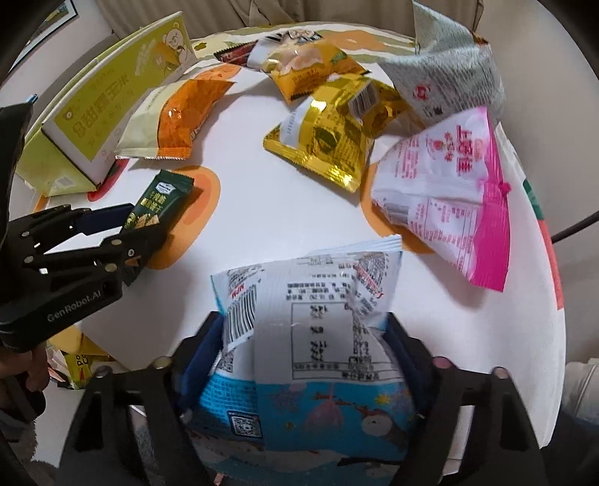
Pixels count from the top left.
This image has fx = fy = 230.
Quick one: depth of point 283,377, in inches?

Depth: 2.6 inches.

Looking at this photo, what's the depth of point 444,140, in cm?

Somewhere near 9.9 centimeters.

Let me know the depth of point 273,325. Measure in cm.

About 7.9 centimeters from the camera.

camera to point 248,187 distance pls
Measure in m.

Roughly 0.151 meters from the viewpoint.

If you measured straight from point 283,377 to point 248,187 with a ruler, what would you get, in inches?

About 4.9 inches.

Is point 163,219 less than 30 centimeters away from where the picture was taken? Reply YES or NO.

YES

